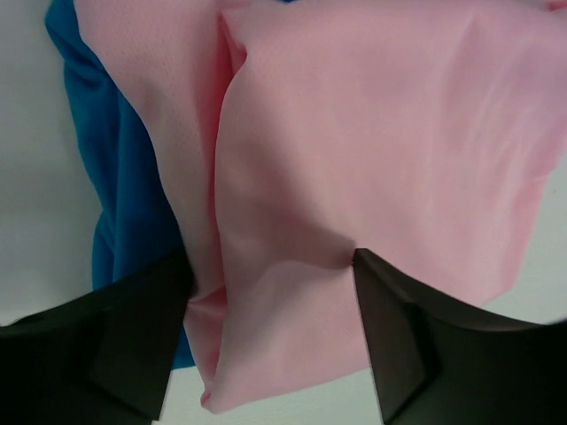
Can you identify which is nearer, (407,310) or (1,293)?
(407,310)

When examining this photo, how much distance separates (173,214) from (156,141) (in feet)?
0.101

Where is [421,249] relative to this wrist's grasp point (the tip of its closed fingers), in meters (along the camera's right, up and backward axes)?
(0.077, 0.000, -0.032)

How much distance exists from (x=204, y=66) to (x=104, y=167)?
0.056m

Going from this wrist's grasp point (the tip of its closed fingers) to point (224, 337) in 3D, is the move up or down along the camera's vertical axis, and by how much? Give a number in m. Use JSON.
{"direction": "down", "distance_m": 0.033}

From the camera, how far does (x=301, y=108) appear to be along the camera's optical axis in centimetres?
11.4

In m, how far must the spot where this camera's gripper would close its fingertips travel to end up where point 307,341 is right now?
0.047

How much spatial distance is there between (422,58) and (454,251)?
0.112 metres

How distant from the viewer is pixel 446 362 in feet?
0.211

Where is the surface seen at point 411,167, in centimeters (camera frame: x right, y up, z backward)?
(5.7, 2.3, -15.7)

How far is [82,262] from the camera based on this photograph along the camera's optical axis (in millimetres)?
160

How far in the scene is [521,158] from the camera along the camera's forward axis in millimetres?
200

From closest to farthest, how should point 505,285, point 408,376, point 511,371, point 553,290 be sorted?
point 511,371, point 408,376, point 505,285, point 553,290

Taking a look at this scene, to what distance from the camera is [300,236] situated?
0.435 feet

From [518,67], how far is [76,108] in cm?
19.3

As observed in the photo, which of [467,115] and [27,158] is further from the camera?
[467,115]

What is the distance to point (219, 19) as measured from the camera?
11.2 cm

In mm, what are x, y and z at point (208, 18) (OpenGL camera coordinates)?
(-25, 64, -111)

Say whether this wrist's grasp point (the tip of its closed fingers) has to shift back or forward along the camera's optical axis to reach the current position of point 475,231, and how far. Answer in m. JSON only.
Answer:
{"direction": "forward", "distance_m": 0.054}

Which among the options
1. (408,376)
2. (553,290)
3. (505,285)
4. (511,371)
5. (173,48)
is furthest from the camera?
(553,290)

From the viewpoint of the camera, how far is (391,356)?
0.324ft

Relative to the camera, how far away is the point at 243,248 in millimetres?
126

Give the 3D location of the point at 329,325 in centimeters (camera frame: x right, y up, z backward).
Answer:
(2.1, -5.2, -16.6)

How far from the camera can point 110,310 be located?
3.24 inches

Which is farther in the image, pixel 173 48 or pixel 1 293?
pixel 1 293

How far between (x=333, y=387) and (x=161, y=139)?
0.262 metres
